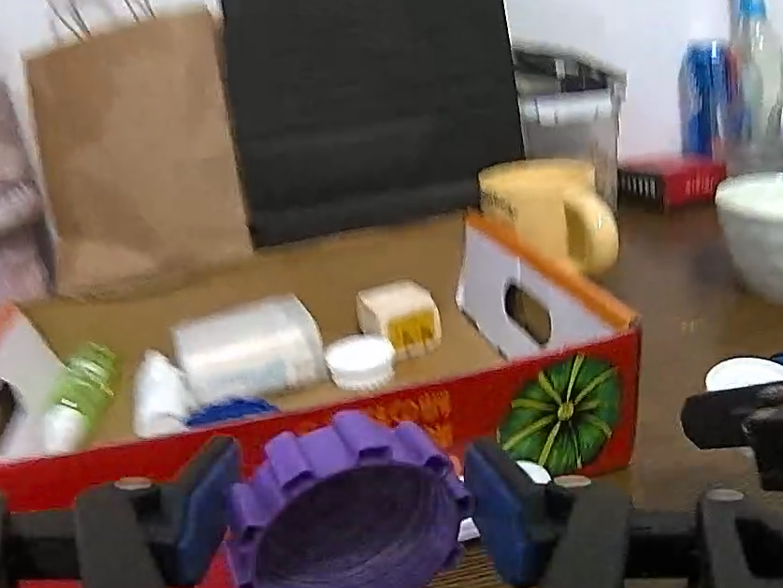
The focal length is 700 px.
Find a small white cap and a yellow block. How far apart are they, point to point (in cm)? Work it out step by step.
Small white cap: pixel (360, 361), depth ≈ 41.7 cm
Yellow block: pixel (402, 317), depth ≈ 44.0 cm
Difference in the image plane ≈ 3.7 cm
Depth difference = 44.0 − 41.7 = 2.3 cm
Straight-line distance = √(difference in the image plane² + depth difference²) = √(3.7² + 2.3²) = 4.4 cm
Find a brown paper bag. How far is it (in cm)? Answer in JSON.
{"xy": [136, 144], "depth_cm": 64.0}
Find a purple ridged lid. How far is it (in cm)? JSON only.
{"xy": [351, 537], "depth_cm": 14.7}
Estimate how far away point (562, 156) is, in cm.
64.9
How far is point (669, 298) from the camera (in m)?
0.469
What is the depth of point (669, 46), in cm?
72.9
